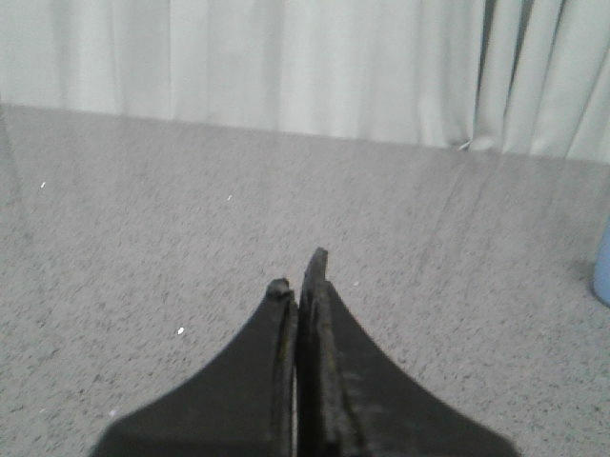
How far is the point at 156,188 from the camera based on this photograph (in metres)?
0.580

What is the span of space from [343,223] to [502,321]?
8.03 inches

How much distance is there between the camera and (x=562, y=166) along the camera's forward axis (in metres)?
0.805

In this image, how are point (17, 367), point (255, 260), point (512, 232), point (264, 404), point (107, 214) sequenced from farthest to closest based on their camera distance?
1. point (512, 232)
2. point (107, 214)
3. point (255, 260)
4. point (17, 367)
5. point (264, 404)

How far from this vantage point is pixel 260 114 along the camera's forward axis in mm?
821

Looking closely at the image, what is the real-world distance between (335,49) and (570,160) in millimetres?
463

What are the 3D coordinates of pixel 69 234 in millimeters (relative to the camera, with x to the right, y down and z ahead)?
(-236, 27, 469)

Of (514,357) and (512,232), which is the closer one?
(514,357)

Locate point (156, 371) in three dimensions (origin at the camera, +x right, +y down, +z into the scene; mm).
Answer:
(-103, 113, 324)

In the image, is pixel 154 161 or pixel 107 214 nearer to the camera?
pixel 107 214

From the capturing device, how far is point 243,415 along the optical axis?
62 mm

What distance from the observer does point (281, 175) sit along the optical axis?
2.156ft

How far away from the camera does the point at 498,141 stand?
836mm

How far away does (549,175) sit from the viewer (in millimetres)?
760

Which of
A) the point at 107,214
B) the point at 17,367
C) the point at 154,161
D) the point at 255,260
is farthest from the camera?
the point at 154,161

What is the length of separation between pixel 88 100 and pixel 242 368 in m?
0.849

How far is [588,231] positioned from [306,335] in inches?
23.49

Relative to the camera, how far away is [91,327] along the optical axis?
35.8 centimetres

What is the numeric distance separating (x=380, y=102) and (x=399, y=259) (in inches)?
15.75

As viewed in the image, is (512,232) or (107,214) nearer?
(107,214)

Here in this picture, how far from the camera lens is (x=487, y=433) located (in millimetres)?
61

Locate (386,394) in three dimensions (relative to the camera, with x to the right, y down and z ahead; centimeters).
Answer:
(1.2, 2.8, 7.0)

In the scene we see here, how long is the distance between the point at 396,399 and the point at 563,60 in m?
0.857
